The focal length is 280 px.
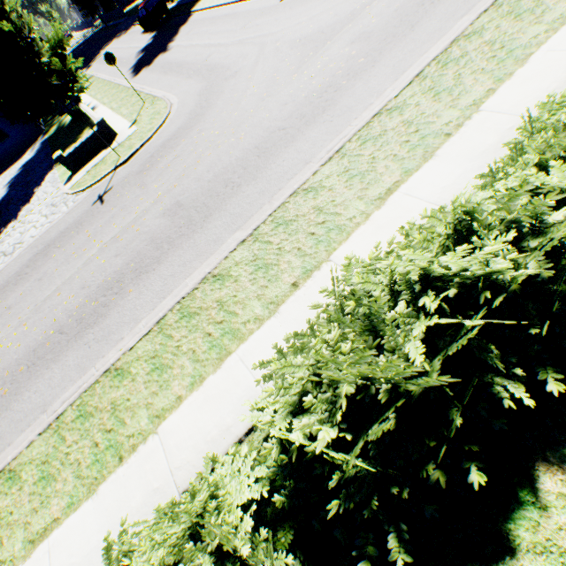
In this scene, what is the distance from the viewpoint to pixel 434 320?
2688 millimetres

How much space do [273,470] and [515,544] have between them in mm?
2287

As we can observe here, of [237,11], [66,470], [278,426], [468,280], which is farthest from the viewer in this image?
[237,11]

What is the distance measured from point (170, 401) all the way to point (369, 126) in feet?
22.6

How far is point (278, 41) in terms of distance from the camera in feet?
38.4

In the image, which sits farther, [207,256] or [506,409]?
[207,256]

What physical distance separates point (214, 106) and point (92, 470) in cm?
1167

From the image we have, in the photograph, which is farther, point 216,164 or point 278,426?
point 216,164

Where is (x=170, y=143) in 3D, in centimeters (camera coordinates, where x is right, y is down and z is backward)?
(-430, -531, -1078)

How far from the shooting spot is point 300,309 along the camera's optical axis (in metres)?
4.66

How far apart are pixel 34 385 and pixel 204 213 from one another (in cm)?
571

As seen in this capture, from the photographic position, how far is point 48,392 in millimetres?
6328

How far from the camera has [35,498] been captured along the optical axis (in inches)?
191

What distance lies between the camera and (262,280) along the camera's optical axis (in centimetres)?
529

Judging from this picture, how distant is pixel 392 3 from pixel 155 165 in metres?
9.59

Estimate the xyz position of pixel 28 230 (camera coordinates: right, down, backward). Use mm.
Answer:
(-10936, -2263, -12172)

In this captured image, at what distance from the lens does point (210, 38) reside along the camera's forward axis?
16609 millimetres

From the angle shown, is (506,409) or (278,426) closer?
(278,426)

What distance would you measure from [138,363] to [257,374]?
268cm

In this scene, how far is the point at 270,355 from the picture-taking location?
4449 millimetres

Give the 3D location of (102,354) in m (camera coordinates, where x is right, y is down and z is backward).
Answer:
(-3.99, 1.57, -6.25)

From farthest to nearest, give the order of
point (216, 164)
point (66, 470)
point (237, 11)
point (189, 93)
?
point (237, 11)
point (189, 93)
point (216, 164)
point (66, 470)

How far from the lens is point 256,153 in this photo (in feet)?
26.0
